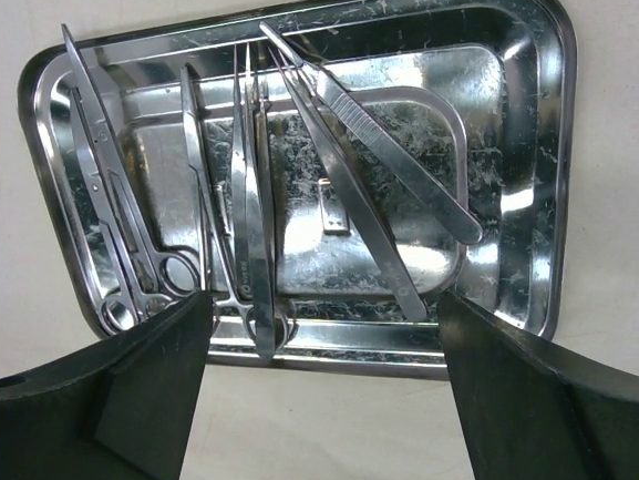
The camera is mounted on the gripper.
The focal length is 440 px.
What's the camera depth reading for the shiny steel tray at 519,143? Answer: Approximately 0.165 meters.
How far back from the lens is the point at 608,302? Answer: Approximately 0.177 meters.
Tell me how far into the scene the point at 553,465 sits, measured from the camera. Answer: 0.071 meters, roughly.
